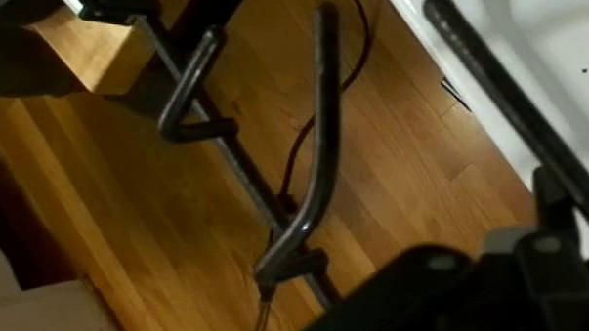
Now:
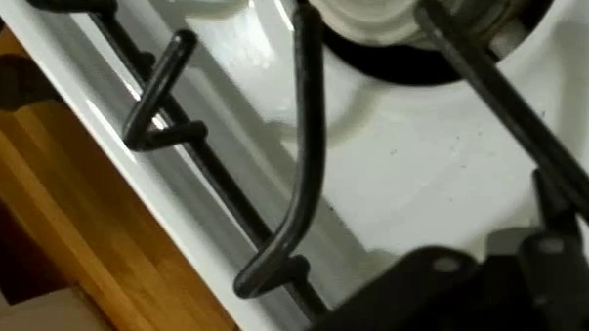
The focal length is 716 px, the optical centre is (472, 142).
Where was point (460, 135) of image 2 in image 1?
out of view
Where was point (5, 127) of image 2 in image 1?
[35, 112]
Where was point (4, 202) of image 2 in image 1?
[20, 186]
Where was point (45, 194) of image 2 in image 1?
[67, 183]
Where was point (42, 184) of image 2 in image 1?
[66, 172]
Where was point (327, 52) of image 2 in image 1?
out of view
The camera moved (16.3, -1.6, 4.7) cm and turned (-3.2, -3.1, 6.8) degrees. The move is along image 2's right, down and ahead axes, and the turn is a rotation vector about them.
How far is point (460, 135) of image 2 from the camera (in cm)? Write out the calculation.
Same point in image 1: out of view, so can't triangulate
Depth by eye ≈ 23.1 cm
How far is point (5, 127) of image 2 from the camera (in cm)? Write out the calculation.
Same point in image 1: (35, 112)
Lens distortion: small
Without the rotation = (35, 112) rotated by (3.2, 3.1, -6.8) degrees = (83, 122)
Disparity in x = 83 - 5 = 78 px
Pixels from centre = 83 - 472 = -389 px
Depth = (focal length * move right - pixels from centre * move ahead) / disparity = (716 * 16.3 - (-389) * 4.7) / 78 = (11670.8 - (-1828.3)) / 78 = 13499.1 / 78 = 173.1 cm
